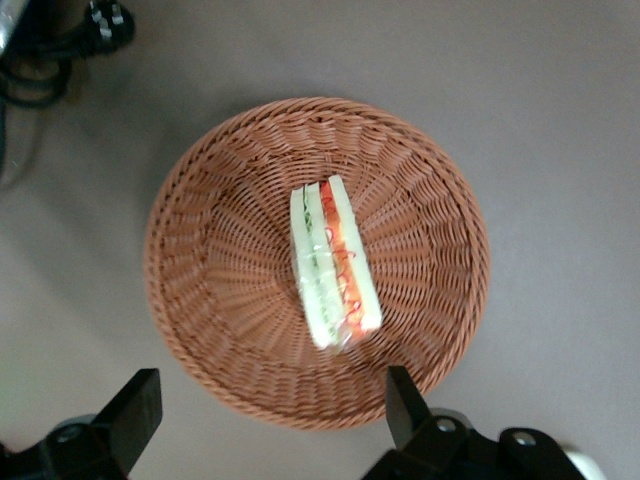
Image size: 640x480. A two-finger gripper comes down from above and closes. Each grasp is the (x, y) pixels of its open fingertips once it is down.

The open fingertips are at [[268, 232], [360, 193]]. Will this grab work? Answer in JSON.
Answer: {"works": false, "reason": "slips"}

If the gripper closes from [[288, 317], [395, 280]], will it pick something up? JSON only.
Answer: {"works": true}

